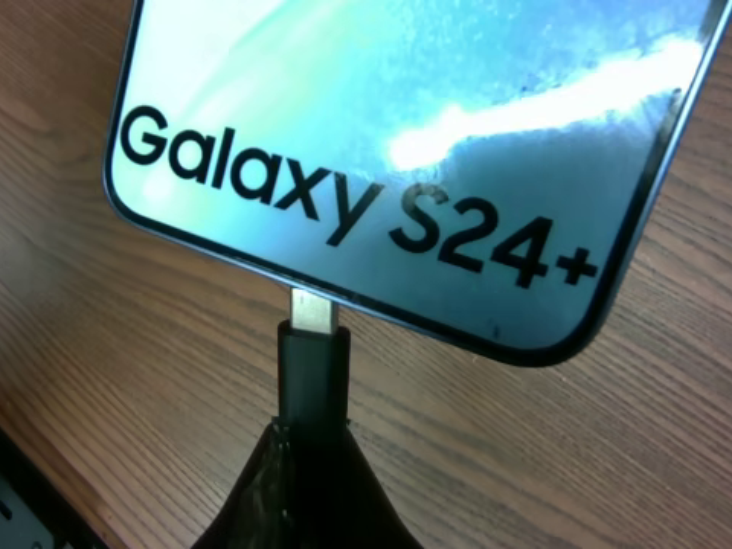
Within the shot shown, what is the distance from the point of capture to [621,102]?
64mm

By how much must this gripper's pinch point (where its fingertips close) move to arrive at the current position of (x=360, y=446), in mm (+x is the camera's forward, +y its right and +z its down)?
(177, 5, 59)

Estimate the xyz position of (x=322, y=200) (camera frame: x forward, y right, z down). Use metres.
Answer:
(0.069, -0.006, -0.010)

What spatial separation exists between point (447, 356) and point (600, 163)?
208 mm

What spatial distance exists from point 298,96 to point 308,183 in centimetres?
1.2

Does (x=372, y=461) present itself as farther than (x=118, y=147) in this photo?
Yes

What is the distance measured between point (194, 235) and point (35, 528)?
1.064 ft

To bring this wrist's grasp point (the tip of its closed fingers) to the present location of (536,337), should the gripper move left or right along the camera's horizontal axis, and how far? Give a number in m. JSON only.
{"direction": "right", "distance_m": 0.031}

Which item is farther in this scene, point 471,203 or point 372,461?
point 372,461

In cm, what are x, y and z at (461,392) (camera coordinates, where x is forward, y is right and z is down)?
(26.1, 4.9, 6.1)

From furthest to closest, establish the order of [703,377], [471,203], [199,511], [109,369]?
[109,369] > [199,511] > [703,377] > [471,203]

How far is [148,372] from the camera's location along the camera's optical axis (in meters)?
0.31

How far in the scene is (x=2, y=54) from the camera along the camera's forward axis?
36.1 cm

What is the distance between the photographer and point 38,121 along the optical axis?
346 millimetres

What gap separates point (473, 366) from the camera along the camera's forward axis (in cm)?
26.1

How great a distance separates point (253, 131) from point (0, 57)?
1.395 feet

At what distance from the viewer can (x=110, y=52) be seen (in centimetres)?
33.4

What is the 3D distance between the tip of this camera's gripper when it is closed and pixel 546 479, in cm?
19.3

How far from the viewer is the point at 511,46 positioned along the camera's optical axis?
0.07m

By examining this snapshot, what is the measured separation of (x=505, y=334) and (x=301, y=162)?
0.120ft

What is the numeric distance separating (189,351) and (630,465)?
244mm

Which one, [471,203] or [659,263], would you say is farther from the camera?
[659,263]

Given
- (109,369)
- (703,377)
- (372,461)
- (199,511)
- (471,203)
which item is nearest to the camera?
(471,203)

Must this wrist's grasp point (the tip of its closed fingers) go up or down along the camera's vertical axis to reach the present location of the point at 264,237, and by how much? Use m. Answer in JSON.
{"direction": "up", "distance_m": 0.040}

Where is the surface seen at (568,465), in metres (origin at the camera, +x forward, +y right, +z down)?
(0.247, 0.097, 0.092)

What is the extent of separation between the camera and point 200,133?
0.240ft

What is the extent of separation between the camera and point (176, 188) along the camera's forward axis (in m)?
0.07
